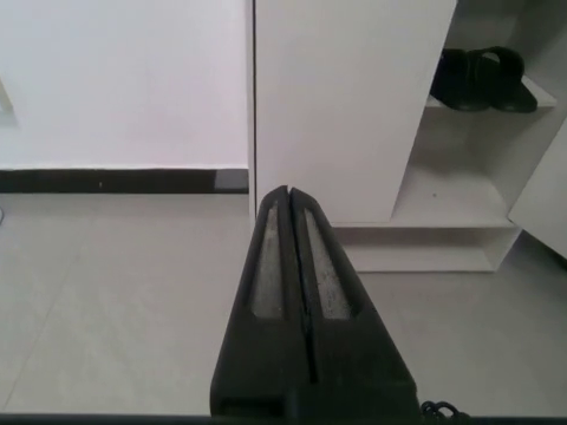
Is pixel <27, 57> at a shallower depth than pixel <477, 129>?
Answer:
yes
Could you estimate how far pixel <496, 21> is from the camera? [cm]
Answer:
77.7
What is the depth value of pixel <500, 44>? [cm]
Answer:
79.8
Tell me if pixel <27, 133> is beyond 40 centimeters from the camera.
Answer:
yes
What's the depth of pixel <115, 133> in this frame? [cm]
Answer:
87.4
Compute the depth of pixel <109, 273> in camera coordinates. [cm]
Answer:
78.1
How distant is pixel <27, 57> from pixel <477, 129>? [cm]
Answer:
96.7
